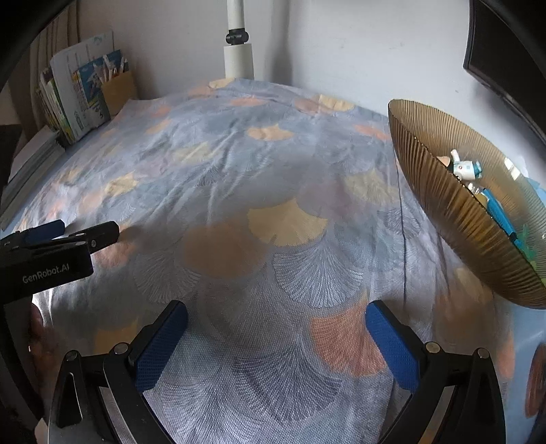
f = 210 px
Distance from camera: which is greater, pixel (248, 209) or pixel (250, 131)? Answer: pixel (250, 131)
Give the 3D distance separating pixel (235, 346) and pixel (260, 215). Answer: 9.0 centimeters
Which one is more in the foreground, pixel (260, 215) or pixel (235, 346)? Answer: pixel (235, 346)
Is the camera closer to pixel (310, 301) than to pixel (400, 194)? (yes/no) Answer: yes
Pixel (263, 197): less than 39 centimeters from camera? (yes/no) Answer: yes
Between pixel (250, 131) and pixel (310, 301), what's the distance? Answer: 21.1 centimeters
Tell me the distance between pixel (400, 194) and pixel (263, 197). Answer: 12.4 centimeters
